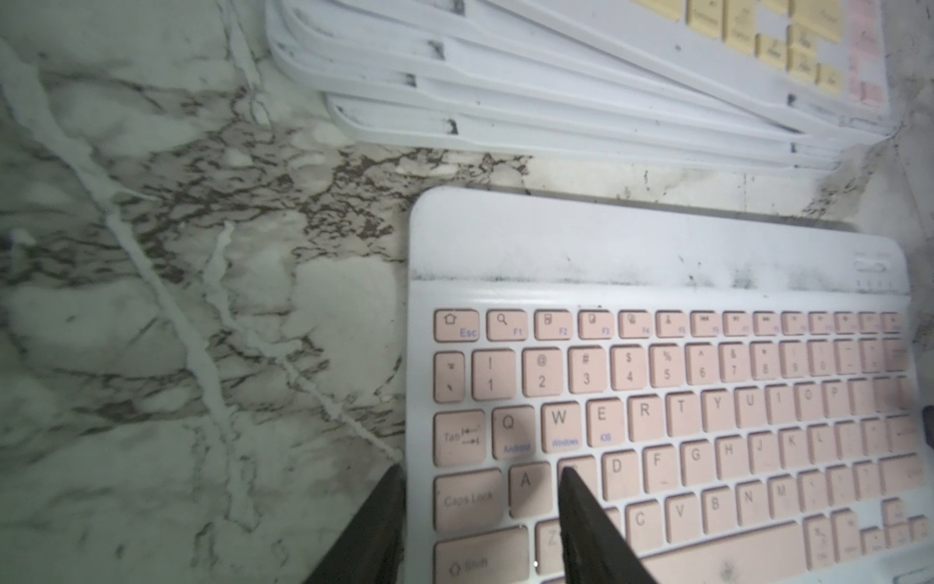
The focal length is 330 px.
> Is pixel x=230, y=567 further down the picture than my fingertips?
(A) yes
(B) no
A
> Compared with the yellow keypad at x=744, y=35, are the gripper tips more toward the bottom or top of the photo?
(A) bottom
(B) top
A
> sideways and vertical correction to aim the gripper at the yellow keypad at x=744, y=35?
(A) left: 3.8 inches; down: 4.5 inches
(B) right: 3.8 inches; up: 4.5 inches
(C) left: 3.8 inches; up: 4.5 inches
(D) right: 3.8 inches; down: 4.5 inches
B
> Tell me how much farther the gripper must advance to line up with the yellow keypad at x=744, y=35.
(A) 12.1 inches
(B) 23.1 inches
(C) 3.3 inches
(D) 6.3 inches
C
